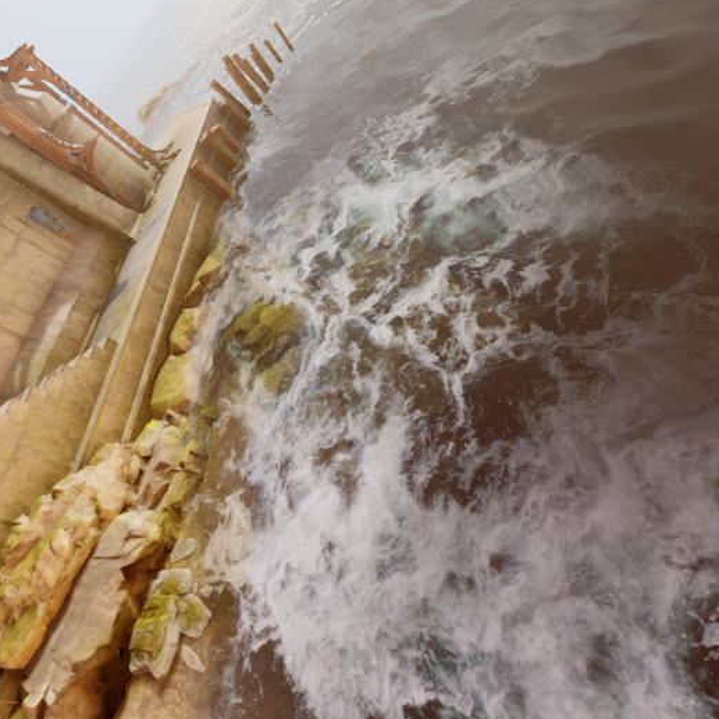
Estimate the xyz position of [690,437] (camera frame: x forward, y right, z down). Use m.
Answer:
(4.59, 3.23, 0.76)

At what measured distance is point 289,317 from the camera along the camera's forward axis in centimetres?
922

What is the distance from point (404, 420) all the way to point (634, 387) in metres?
2.76

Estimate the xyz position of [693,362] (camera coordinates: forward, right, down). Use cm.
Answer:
(497, 352, 3)

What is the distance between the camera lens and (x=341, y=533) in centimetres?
619

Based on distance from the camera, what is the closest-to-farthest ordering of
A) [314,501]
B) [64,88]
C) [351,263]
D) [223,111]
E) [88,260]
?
1. [314,501]
2. [351,263]
3. [88,260]
4. [64,88]
5. [223,111]

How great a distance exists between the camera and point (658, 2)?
792cm

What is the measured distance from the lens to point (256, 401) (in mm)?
8661

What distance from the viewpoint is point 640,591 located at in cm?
420

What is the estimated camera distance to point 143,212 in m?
14.8

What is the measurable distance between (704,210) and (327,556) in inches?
256

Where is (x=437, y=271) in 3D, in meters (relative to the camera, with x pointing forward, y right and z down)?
(7.46, 1.26, -1.45)

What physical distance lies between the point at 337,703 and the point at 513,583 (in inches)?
102

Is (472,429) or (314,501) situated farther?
(314,501)

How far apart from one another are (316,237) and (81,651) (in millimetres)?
8927

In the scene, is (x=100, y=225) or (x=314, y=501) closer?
(x=314, y=501)

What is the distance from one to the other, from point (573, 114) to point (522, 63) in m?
2.76

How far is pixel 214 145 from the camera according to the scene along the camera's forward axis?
48.6 ft

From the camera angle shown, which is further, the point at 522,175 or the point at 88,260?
the point at 88,260

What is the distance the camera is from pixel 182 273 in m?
12.1

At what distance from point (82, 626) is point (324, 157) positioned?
12.8m

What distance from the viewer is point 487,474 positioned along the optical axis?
5516mm

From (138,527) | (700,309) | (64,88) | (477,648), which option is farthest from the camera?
(64,88)
